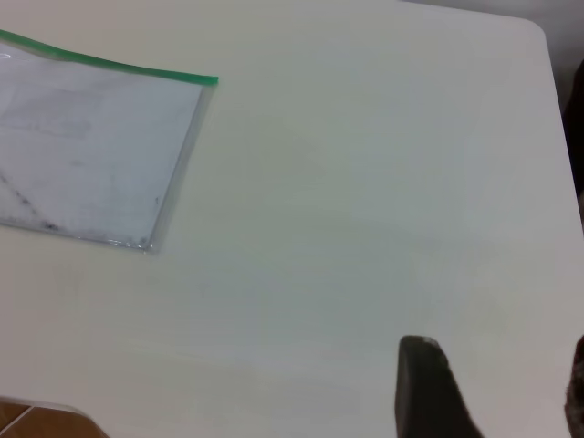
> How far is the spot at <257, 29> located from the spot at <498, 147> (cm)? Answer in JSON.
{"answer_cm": 31.9}
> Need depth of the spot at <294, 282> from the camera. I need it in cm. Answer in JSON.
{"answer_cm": 51.1}
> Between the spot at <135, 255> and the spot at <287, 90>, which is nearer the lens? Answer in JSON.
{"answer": "spot at <135, 255>"}
